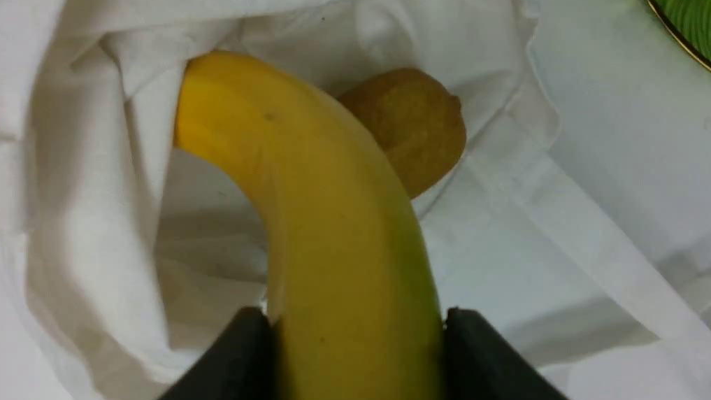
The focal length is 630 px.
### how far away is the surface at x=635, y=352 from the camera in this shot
Around 347 millimeters.

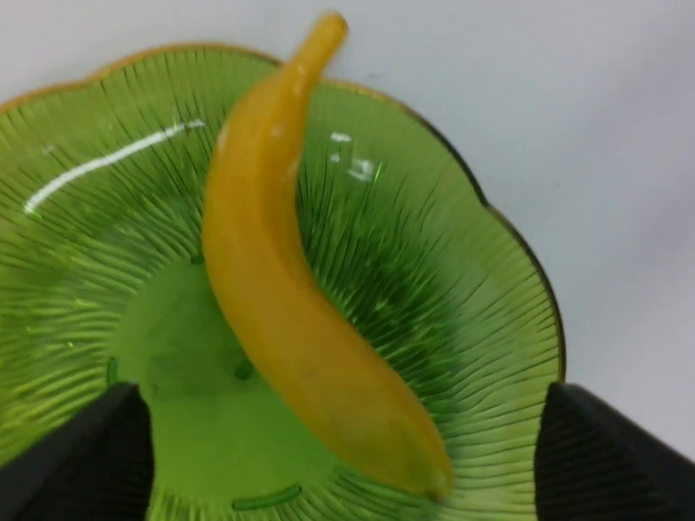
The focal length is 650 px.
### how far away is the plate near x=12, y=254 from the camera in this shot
Around 272 millimeters.

